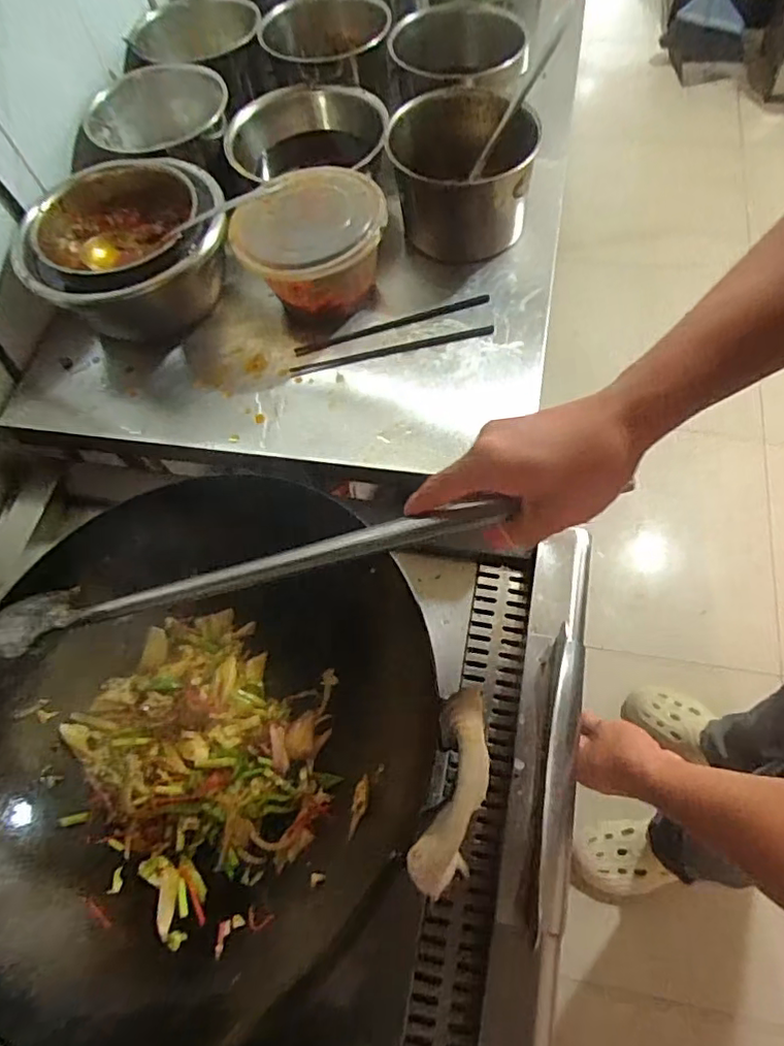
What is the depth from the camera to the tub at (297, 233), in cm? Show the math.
Edges: (227, 233), (384, 232)
Actual size across the line of sight ≈ 17.8 cm
Apparent size = √((384 - 227)² + (233 - 232)²) = 157 px
Focal length ≈ 600 px
Depth = focal length · actual size / apparent size = 600 · 17.8 / 157 = 68.0 cm
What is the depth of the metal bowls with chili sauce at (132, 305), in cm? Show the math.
Edges: (9, 254), (225, 255)
Actual size across the line of sight ≈ 24.8 cm
Apparent size = √((225 - 9)² + (255 - 254)²) = 216 px
Depth = focal length · actual size / apparent size = 600 · 24.8 / 216 = 68.9 cm
